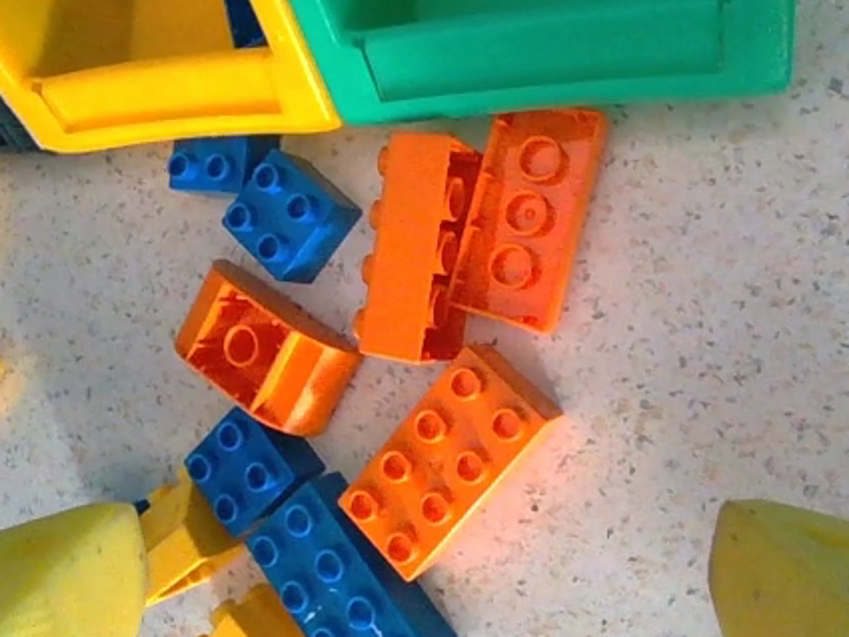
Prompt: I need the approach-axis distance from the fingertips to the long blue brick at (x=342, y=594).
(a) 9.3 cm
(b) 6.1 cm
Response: a

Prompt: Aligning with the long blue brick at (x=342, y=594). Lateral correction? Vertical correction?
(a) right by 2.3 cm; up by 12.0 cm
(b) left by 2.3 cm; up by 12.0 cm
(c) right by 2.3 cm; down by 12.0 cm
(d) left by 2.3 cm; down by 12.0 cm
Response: d

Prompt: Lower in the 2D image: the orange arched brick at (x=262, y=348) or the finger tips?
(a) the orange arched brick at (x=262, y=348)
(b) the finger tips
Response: b

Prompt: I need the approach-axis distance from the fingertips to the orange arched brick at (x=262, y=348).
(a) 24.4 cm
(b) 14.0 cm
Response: b

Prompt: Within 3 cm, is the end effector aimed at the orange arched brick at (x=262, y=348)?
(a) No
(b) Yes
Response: a

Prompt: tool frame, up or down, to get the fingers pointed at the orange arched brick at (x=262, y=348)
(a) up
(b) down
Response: b

